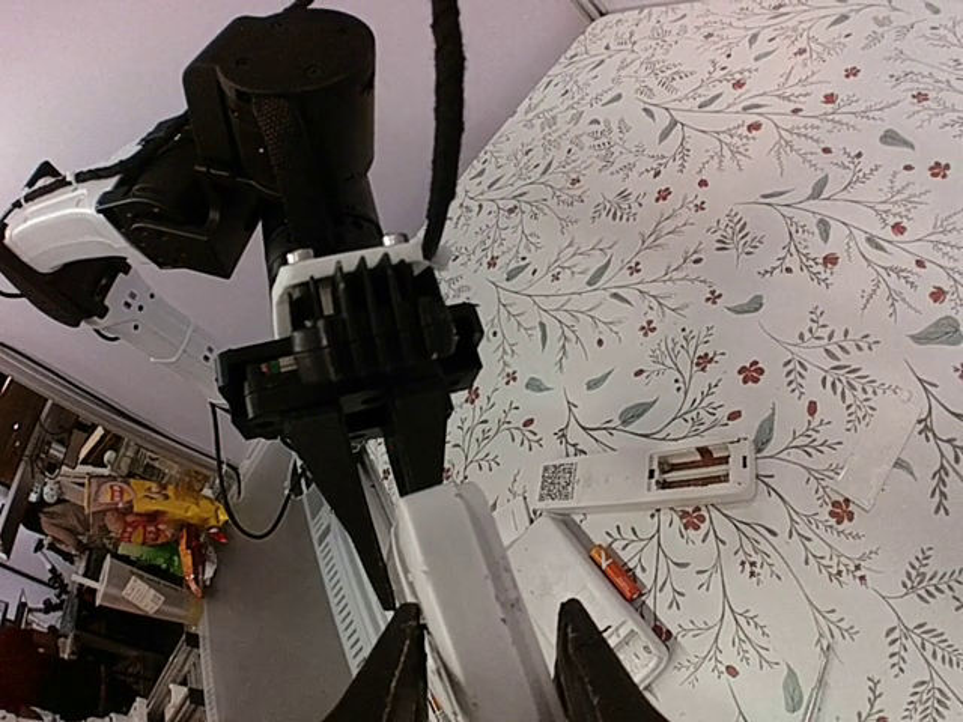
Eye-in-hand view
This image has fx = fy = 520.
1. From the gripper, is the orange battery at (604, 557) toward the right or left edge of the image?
right
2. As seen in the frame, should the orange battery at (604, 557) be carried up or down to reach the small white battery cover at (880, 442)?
up
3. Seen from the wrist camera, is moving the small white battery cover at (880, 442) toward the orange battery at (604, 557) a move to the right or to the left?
left
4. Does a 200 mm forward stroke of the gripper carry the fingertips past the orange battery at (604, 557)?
yes
